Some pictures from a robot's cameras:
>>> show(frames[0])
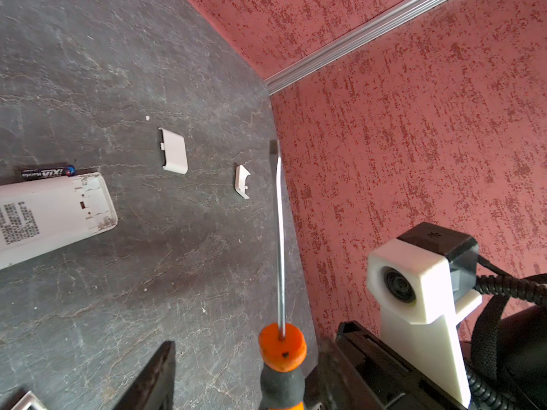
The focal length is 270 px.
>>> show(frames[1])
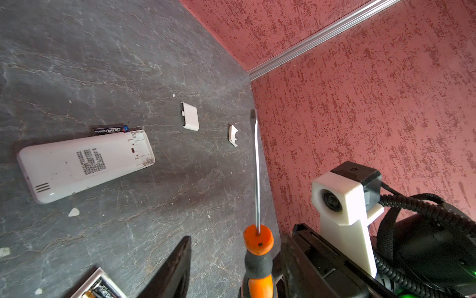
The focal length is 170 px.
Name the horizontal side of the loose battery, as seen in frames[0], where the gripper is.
Right
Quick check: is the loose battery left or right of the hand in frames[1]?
Left
